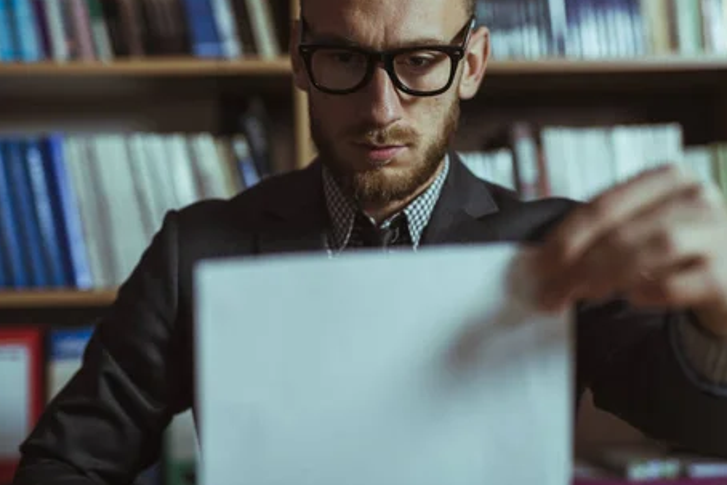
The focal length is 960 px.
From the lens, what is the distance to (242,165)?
1.77 meters

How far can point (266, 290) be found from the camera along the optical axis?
546 millimetres

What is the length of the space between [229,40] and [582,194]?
27.8 inches

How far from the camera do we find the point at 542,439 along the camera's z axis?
0.54 metres

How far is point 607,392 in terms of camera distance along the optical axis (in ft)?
3.05

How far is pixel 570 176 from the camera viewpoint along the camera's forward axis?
5.78 feet

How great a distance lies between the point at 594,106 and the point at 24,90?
3.86 feet

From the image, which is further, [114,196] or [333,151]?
[114,196]

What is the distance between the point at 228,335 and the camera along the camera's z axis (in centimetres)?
55

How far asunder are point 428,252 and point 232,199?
0.68 metres

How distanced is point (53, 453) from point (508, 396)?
0.62 meters

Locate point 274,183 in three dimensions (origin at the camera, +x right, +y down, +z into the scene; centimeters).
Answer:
(-11, -7, 118)

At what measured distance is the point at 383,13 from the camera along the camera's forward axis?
38.9 inches

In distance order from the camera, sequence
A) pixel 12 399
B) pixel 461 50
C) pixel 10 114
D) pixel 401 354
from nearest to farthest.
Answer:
pixel 401 354 → pixel 461 50 → pixel 12 399 → pixel 10 114

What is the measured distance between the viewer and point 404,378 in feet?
1.79

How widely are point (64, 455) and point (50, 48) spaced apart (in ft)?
3.15

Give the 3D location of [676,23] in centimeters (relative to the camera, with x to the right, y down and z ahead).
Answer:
(58, -41, 176)

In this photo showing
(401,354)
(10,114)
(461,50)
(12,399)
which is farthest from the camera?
(10,114)

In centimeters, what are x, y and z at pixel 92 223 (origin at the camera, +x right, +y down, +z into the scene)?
(-49, -3, 174)

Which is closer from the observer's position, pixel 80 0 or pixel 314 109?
pixel 314 109

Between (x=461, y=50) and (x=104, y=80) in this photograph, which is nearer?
(x=461, y=50)

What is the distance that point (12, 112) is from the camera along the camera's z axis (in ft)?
6.59

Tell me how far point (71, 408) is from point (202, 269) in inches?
22.0
